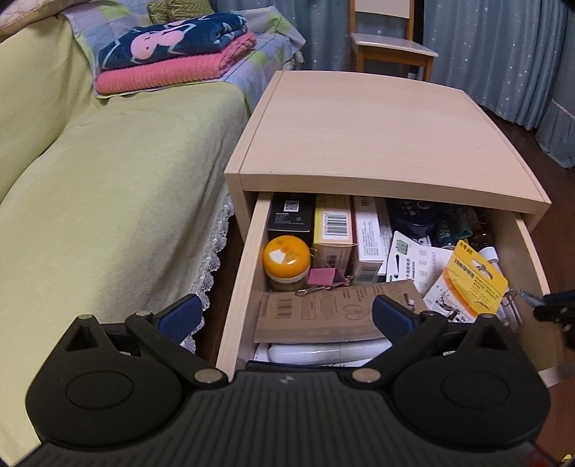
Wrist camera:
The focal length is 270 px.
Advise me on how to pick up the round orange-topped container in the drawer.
Grip its sides gently, keeping it upright.

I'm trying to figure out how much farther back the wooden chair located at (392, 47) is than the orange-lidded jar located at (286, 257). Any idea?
Around 21.7 in, I think.

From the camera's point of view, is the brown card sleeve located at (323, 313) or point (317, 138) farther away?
Farther: point (317, 138)

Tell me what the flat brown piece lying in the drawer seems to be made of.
It seems to be made of cardboard.

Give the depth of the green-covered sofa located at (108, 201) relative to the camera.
It's 12.9 in away.

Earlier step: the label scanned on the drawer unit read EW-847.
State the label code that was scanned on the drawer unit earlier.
EW-847

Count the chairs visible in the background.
There is one chair.

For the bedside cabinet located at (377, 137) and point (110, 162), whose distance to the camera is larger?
Point (110, 162) is more distant.

